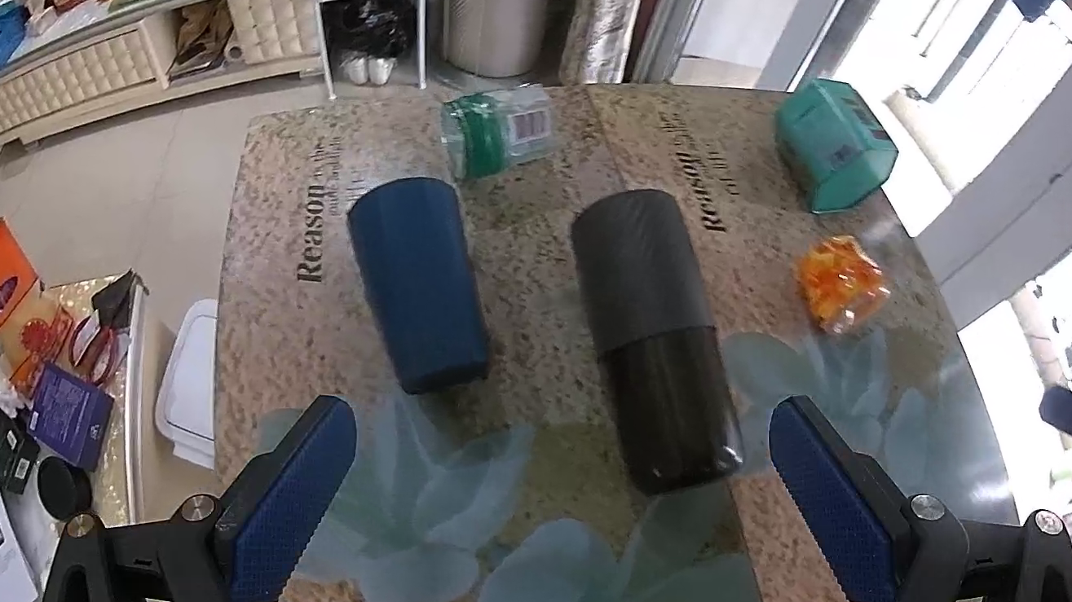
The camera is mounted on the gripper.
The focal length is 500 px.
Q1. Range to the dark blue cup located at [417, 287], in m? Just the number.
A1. 0.267

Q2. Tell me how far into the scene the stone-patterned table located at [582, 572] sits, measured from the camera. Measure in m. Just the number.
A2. 0.254

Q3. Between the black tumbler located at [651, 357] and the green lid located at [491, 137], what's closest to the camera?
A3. black tumbler

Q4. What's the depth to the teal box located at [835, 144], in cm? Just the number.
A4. 38.5

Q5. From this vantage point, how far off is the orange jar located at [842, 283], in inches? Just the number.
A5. 13.2

